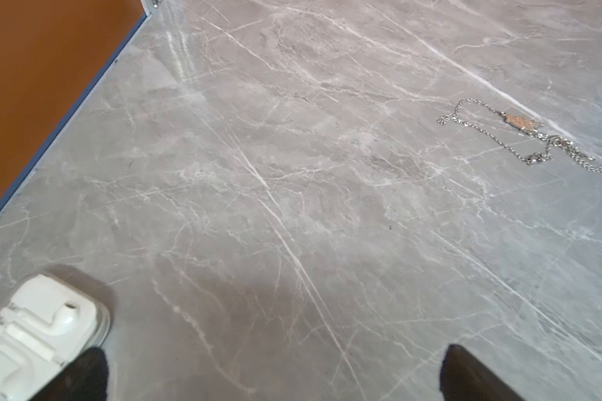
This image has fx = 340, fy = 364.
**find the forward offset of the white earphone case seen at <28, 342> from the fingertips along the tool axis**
5.8 cm

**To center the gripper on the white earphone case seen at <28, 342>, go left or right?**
left

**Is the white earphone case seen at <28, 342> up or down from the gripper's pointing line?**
down

